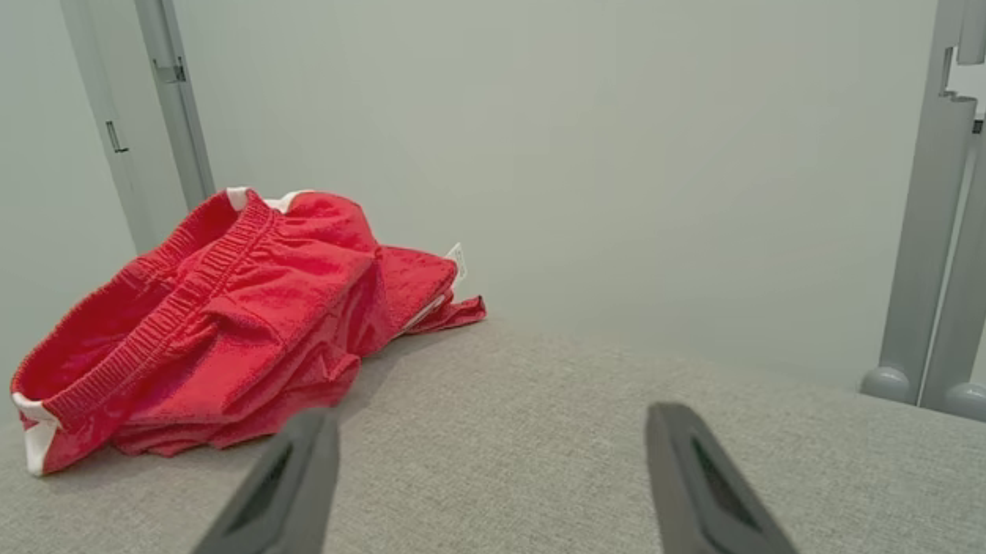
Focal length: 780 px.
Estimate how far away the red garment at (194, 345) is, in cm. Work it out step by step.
True size: about 21.8 cm
Edges: (27, 443), (376, 241)
Apparent size = sqrt((376 - 27)^2 + (443 - 241)^2) = 403 px
Distance = focal length * true size / apparent size = 780 * 21.8 / 403 = 42.2 cm
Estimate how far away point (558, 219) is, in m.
0.840
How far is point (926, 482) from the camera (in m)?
0.330
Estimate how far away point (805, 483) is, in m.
0.334
